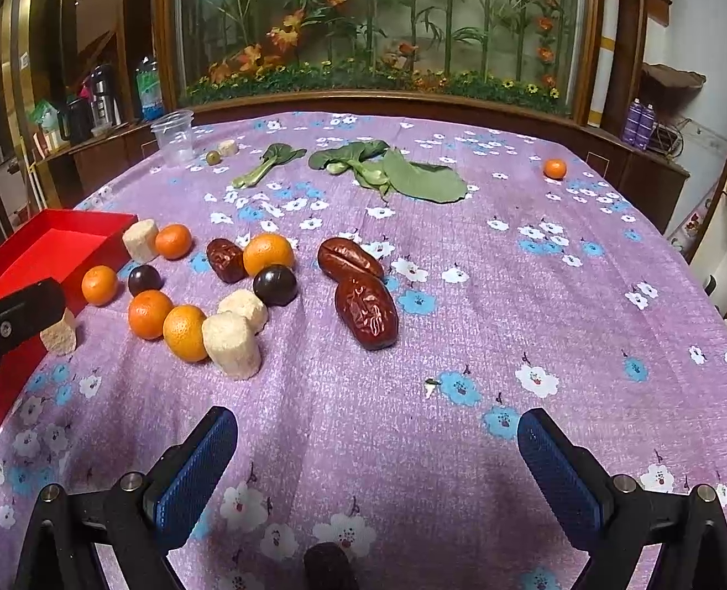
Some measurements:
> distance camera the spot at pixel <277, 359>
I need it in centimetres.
18.6
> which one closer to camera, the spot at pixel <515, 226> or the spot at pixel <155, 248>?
spot at pixel <155, 248>
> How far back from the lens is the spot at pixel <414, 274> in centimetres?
24.9
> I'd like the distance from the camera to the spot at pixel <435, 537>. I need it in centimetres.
11.4
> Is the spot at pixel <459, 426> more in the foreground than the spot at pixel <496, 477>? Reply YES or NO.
NO
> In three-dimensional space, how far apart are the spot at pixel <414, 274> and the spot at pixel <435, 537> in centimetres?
17.9
